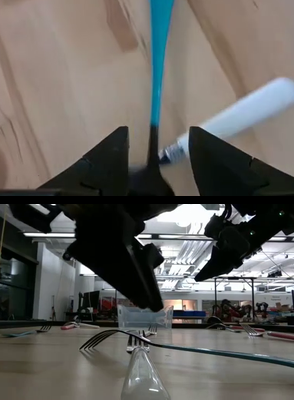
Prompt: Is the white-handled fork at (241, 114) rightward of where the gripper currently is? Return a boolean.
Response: True

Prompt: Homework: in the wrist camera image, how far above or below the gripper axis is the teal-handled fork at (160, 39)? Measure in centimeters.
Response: Up by 3.5cm.

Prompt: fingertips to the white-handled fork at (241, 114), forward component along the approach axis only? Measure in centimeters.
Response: 3.6cm.

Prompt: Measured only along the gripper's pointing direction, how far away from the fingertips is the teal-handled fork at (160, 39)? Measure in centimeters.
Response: 6.1cm.

